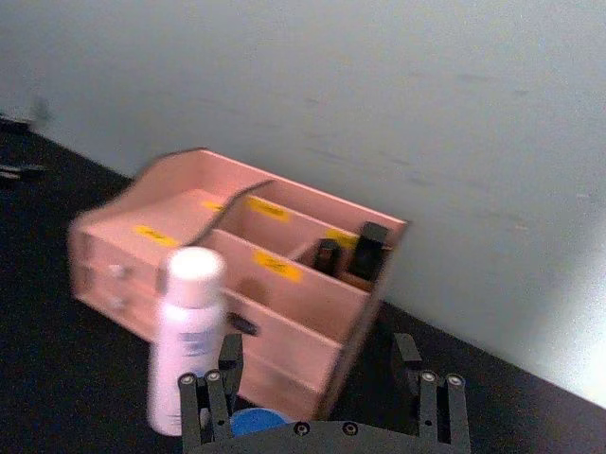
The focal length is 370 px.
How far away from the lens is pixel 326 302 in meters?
0.331

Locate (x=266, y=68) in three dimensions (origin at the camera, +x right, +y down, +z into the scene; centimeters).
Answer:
(-4.5, -21.2, 49.5)

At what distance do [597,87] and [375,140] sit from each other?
0.216m

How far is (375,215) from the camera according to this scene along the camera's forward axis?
15.93 inches

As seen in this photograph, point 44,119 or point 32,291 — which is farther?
point 44,119

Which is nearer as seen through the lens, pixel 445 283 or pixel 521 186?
pixel 521 186

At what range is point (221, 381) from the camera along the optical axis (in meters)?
0.133

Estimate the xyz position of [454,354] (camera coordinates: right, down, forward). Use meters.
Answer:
(0.176, 0.145, 0.423)

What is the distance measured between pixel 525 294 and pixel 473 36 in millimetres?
288

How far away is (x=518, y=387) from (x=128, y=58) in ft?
2.367

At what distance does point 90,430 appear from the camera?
27.0 centimetres

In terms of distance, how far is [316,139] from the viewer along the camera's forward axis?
1.611 ft

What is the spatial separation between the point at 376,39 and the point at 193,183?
282 millimetres

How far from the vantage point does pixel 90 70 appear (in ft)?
2.182

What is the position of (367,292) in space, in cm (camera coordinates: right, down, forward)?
(6.1, 5.9, 33.6)

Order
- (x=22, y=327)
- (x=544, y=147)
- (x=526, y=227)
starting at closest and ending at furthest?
(x=22, y=327)
(x=544, y=147)
(x=526, y=227)

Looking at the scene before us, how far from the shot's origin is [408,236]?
470 millimetres

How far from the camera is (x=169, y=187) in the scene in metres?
0.445

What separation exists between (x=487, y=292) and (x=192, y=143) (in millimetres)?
476

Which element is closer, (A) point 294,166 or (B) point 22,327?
(B) point 22,327

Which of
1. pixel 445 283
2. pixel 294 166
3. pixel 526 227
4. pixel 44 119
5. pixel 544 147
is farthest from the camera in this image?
pixel 44 119

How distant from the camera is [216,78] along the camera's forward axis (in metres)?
0.540

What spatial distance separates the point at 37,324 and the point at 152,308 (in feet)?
0.347
